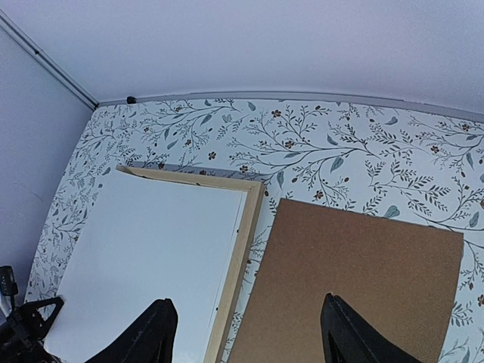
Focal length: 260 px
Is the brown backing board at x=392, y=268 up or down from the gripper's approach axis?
down

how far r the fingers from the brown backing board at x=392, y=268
0.308 m

